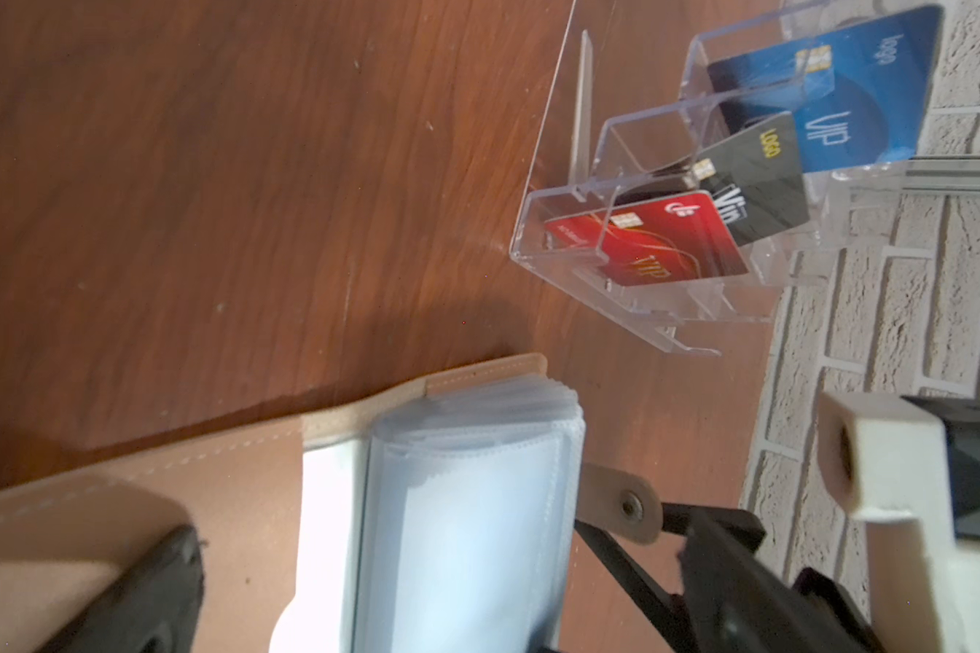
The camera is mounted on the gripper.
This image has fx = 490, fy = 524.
gripper centering move for the blue credit card at x=857, y=100:
127 mm to the right / 61 mm up
